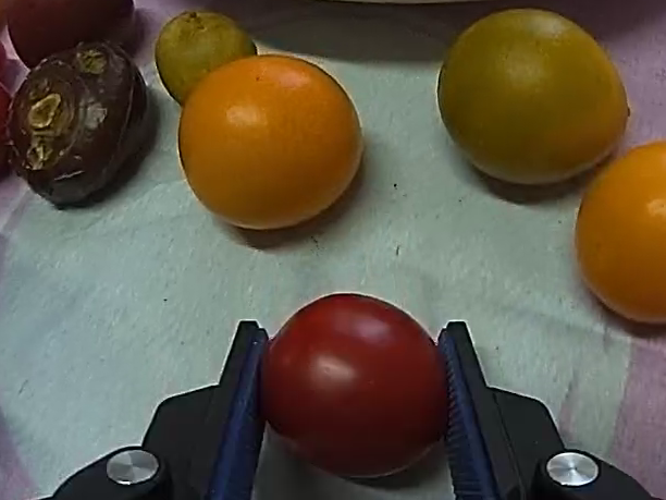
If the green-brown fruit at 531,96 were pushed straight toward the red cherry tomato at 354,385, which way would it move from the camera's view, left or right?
left

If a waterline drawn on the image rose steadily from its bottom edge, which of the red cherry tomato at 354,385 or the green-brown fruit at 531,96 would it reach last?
the green-brown fruit

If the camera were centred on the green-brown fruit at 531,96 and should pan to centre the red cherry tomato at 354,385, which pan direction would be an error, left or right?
right

